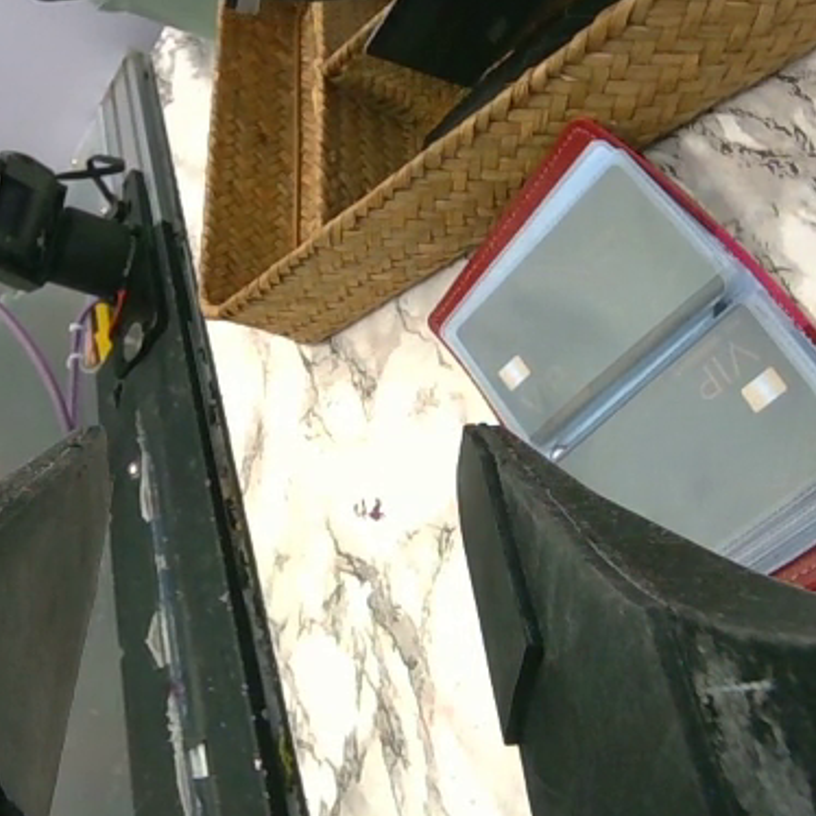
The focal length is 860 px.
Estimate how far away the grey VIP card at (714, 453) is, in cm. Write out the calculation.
True span ≈ 5.1 cm
Edges: (651, 383), (767, 513)
Apparent span = √((767 - 651)² + (513 - 383)²) = 174 px
Depth = focal length × true span / apparent span = 860 × 5.1 / 174 = 25.2 cm
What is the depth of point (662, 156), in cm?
29.6
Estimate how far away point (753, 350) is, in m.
0.236
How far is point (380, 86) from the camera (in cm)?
38.9
